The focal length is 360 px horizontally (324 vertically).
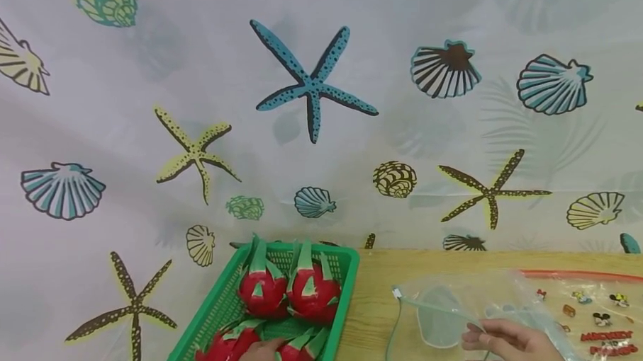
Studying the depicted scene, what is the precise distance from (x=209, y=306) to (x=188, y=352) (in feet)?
0.286

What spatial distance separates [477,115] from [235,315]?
0.591 m

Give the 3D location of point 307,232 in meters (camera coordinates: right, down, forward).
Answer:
(-0.030, 0.132, 0.811)

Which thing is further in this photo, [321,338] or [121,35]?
[321,338]

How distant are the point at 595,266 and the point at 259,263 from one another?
0.659 metres

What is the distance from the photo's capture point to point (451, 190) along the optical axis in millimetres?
642

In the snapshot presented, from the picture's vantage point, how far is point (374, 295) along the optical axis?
709mm

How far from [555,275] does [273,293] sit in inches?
21.49

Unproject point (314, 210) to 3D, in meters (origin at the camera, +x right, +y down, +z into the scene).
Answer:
(-0.014, 0.069, 0.733)

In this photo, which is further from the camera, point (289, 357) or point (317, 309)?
point (317, 309)

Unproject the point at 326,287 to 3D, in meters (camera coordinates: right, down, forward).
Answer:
(0.009, 0.215, 0.635)

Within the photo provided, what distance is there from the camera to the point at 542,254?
2.296 ft

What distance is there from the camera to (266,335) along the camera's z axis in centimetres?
68.4

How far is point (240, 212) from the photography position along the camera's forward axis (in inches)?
32.08

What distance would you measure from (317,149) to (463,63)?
0.281m

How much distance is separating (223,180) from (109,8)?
35.1cm

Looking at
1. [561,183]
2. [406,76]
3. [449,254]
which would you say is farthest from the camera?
[449,254]

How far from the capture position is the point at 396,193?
2.222ft

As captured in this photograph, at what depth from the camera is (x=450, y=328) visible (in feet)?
1.861

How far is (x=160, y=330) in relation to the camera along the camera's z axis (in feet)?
2.072

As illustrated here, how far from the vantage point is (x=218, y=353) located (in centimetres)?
56.3

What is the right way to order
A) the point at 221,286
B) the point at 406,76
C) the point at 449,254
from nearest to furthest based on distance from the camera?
the point at 406,76 → the point at 221,286 → the point at 449,254
